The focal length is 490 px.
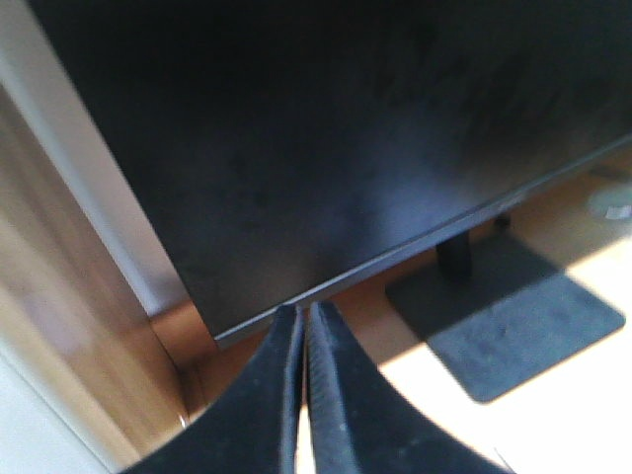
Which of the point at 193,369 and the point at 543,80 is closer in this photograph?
the point at 543,80

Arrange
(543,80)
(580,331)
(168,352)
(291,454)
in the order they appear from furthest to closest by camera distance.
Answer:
(168,352), (580,331), (543,80), (291,454)

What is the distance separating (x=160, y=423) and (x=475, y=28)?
1.260 feet

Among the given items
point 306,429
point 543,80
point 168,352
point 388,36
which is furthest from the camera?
point 168,352

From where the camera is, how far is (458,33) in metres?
0.324

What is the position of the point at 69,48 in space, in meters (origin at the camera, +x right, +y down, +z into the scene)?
(-0.122, -0.089, 0.260)

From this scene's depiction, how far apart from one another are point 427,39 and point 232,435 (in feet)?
1.000

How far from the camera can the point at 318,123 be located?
1.056 ft

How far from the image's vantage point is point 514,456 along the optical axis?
0.399 metres

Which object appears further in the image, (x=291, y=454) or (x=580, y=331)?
(x=580, y=331)

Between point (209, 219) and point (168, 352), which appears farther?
point (168, 352)

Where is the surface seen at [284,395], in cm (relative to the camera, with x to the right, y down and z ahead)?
(-0.3, 2.8, 7.8)

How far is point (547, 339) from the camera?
1.540 ft

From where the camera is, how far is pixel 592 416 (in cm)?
40.3

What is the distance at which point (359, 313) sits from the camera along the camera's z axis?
1.885 feet

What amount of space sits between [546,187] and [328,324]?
1.232ft

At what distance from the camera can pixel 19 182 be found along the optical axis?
1.119 ft

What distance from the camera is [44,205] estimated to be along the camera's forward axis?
1.230 feet

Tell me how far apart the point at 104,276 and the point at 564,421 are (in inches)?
16.42

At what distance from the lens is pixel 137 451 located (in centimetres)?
33.4

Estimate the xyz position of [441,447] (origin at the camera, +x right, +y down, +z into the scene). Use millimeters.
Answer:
(18, 30, 63)

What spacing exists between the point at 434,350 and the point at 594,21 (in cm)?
32.1

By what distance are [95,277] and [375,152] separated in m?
0.260
